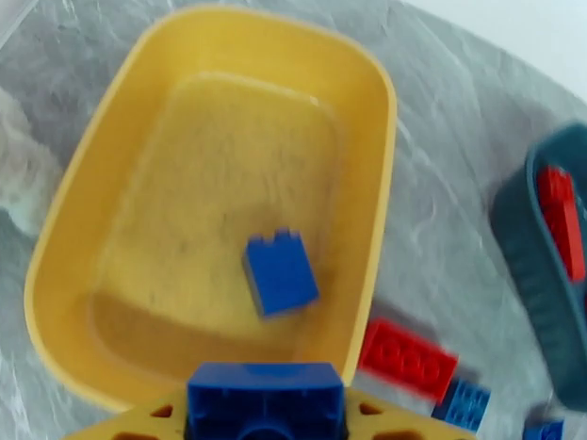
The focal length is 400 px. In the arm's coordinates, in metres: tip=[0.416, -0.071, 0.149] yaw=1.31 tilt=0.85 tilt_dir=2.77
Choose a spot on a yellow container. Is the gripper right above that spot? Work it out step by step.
Yellow container: at (214, 20)
Going straight down, the gripper lands at: (277, 405)
Error right in the picture ≈ -0.027 m
Error up in the picture ≈ 0.219 m
Picture right, in the arm's axes = (cos(yaw), sin(yaw)) = (cos(1.31), sin(1.31)) = (0.258, 0.966)
Picture up, in the arm's axes = (-sin(yaw), cos(yaw)) = (-0.966, 0.258)
Move = error right × picture right + error up × picture up = -0.027 × (0.258, 0.966) + 0.219 × (-0.966, 0.258) = (-0.219, 0.030) m
Goal = tip + move = (0.416, -0.071) + (-0.219, 0.030) = (0.197, -0.041) m
Length of the move = √((-0.219)² + 0.030²) = 0.221 m
Lined up (within 0.02 m)? 0.221 ≥ 0.02, so no
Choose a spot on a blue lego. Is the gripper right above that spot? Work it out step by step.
Blue lego: at (266, 415)
Going straight down, the gripper lands at: (277, 405)
Error right in the picture ≈ -0.007 m
Error up in the picture ≈ 0.001 m
Picture right, in the arm's axes = (cos(yaw), sin(yaw)) = (cos(1.31), sin(1.31)) = (0.258, 0.966)
Picture up, in the arm's axes = (-sin(yaw), cos(yaw)) = (-0.966, 0.258)
Move = error right × picture right + error up × picture up = -0.007 × (0.258, 0.966) + 0.001 × (-0.966, 0.258) = (-0.003, -0.007) m
Goal = tip + move = (0.416, -0.071) + (-0.003, -0.007) = (0.413, -0.078) m
Length of the move = √((-0.003)² + (-0.007)²) = 0.008 m
Lined up (within 0.02 m)? 0.008 < 0.02, so yes
